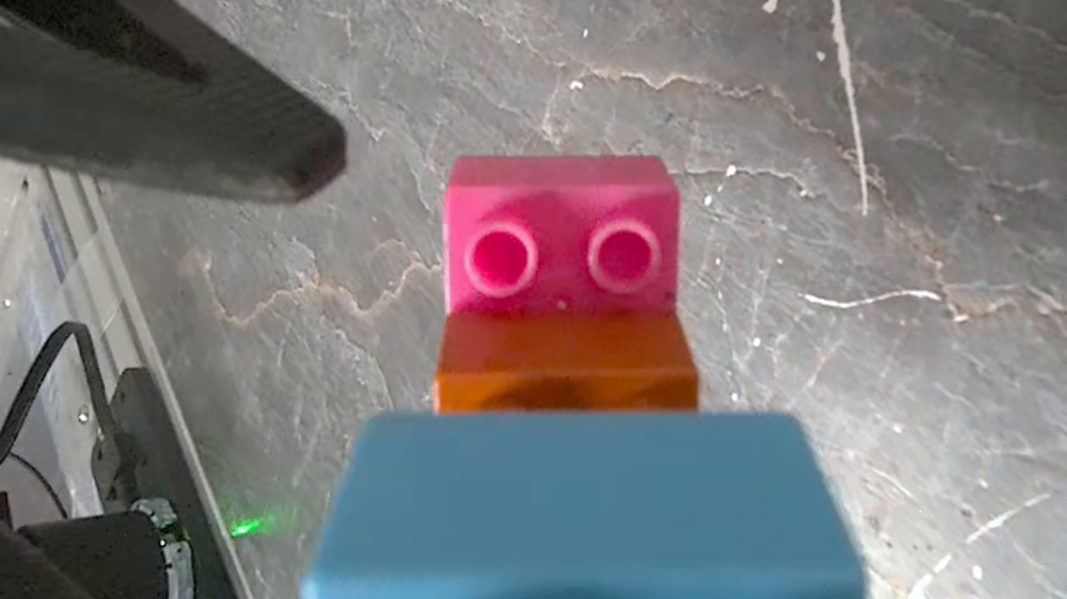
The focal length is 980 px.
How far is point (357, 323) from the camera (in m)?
0.366
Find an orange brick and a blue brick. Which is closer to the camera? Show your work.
Orange brick: at (603, 359), depth ≈ 10.9 cm
Blue brick: at (582, 583), depth ≈ 5.8 cm
Depths: 5.8 < 10.9
Answer: blue brick
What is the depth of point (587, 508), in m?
0.064
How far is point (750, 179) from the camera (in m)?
0.246
